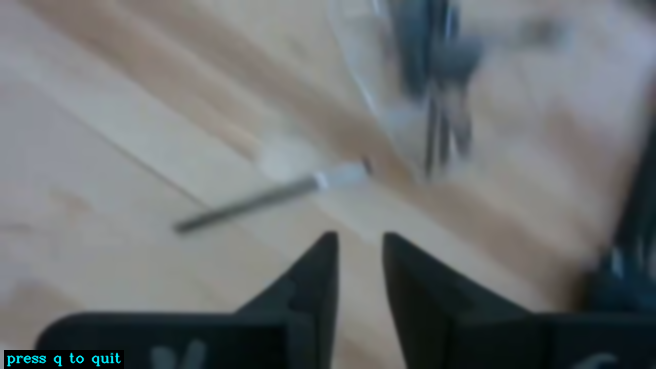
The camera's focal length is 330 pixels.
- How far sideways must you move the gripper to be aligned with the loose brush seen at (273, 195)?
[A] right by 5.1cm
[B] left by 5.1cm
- B
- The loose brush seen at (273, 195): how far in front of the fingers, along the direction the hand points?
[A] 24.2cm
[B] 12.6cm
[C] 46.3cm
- B
